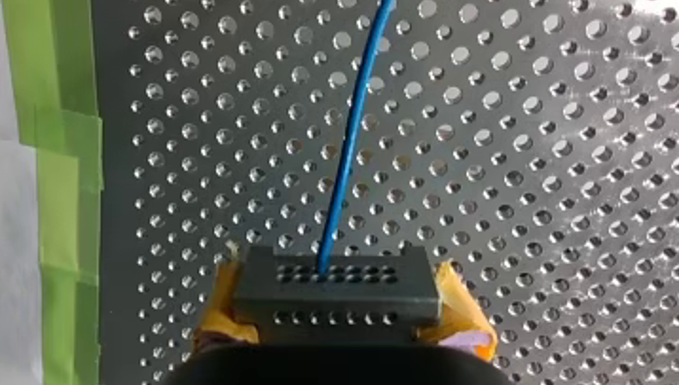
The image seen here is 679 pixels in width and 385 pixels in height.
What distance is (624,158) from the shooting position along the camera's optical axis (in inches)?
11.77

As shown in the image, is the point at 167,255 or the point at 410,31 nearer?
the point at 410,31

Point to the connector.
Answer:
(336, 285)

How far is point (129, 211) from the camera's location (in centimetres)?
34.5

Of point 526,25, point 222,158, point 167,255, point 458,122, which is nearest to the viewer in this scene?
point 526,25

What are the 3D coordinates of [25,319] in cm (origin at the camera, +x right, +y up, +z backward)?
(-21.6, -8.8, -39.0)

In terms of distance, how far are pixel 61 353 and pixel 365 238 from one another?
234 millimetres

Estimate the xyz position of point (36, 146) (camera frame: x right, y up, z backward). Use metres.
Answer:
(-0.178, 0.027, -0.336)

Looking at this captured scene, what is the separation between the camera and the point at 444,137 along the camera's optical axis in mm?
308

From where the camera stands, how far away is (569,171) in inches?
12.04

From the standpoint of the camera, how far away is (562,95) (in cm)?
29.0

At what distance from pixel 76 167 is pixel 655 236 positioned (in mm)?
331

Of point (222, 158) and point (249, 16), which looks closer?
point (249, 16)

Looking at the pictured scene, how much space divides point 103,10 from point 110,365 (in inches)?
9.34

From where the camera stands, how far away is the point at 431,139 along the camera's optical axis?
30.6cm

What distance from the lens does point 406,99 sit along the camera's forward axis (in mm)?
300

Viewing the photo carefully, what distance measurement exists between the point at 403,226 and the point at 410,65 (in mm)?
91

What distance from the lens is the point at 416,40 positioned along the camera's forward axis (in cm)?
28.8
